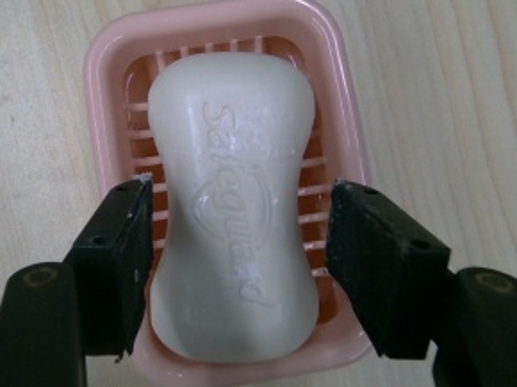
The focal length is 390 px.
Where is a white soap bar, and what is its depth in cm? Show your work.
Location: (230, 100)
Edge pixels: (233, 54), (233, 361)
Apparent size = 361 − 54 = 307 px
Real size ≈ 8.8 cm
Distance from the camera = focal length × real size ÷ apparent size = 390 × 8.8 ÷ 307 = 11.2 cm
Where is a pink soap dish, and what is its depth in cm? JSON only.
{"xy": [277, 24], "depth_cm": 12.6}
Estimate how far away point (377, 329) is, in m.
0.075
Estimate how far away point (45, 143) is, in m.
0.153
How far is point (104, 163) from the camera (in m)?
0.121
